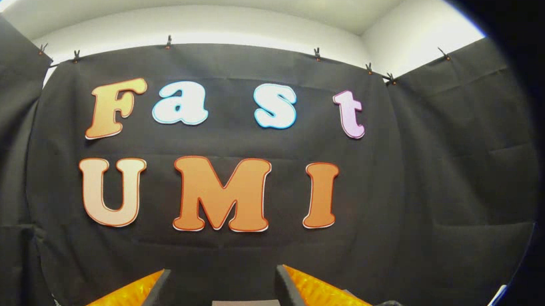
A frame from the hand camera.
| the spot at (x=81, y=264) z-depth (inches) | 21.4 |
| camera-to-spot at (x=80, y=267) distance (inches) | 21.1 |
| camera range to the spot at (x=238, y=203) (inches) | 31.4 |
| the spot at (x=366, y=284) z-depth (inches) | 34.3 |
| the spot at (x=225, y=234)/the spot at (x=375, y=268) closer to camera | spot at (x=225, y=234) |
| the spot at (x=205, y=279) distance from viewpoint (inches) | 27.4 |
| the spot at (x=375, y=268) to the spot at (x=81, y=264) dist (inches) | 59.2 |
